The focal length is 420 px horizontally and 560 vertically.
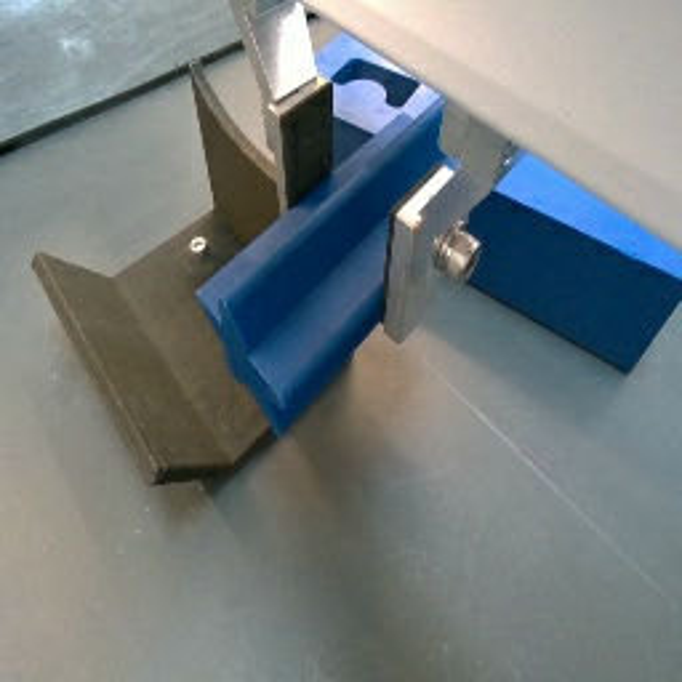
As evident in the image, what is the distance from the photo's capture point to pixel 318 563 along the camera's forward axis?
0.168m

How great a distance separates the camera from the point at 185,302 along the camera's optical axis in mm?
226

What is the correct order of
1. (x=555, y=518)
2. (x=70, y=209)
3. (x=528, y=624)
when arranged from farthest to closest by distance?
(x=70, y=209) → (x=555, y=518) → (x=528, y=624)

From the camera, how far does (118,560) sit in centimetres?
16.7

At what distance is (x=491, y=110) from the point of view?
71mm

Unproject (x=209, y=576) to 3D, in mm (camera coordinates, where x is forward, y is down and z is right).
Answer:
(164, 70, -49)

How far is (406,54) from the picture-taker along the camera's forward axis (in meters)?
0.080

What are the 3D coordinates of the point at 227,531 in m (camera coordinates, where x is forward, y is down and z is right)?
(0.173, 0.060, -0.044)

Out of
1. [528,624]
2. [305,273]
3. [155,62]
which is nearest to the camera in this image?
[305,273]

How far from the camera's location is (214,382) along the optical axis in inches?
7.91

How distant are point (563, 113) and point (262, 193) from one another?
0.165 metres

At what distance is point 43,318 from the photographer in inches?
8.99

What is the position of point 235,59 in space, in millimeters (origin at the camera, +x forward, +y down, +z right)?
(382, -195, -90)

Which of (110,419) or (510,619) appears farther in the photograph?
(110,419)

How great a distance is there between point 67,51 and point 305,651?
1.190ft

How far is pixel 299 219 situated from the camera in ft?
0.448

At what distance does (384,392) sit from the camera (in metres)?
0.208

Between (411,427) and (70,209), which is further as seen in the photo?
(70,209)

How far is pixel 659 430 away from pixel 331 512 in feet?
0.529

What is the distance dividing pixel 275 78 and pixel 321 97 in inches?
0.64

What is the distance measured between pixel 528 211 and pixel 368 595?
0.153 meters

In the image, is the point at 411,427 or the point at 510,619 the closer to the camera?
the point at 510,619

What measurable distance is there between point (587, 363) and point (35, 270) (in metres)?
0.280
